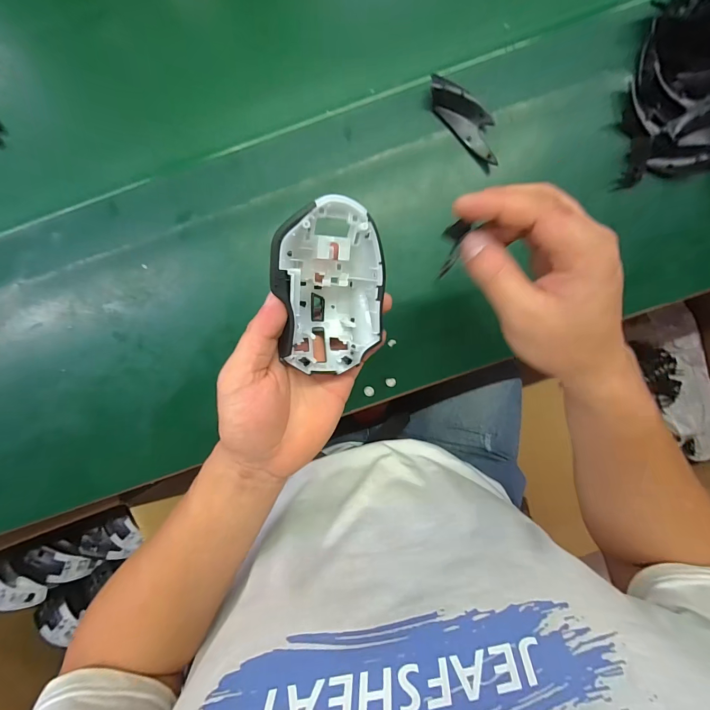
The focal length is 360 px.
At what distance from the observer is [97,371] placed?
15.28 inches

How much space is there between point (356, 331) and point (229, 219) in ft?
0.689

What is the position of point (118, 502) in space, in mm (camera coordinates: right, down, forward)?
(-351, 219, 528)

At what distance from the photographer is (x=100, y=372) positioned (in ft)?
1.274

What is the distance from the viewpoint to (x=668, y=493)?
273mm

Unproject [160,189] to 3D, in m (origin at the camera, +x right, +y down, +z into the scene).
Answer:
(-0.198, -0.168, 0.362)

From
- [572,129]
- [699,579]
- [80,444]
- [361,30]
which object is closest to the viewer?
[699,579]

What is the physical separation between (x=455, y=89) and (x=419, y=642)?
446mm

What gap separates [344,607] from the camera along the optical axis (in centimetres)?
22.8

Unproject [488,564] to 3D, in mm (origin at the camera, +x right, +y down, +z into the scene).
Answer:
(93, 146, 247)

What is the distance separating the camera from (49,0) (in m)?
0.503

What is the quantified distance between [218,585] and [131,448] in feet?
0.651

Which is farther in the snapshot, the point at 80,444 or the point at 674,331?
the point at 674,331

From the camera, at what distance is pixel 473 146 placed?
35.7cm

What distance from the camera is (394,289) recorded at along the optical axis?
40.6cm

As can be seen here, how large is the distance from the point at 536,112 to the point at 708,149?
17.4 cm

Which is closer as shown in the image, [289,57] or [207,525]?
[207,525]

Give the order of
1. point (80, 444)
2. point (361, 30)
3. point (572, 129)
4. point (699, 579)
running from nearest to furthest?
point (699, 579)
point (572, 129)
point (80, 444)
point (361, 30)

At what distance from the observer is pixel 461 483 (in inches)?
14.91

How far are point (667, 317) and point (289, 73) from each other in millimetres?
930

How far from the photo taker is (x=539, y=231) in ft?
0.678

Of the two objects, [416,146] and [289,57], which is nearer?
[416,146]

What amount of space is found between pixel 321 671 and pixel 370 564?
0.262 ft
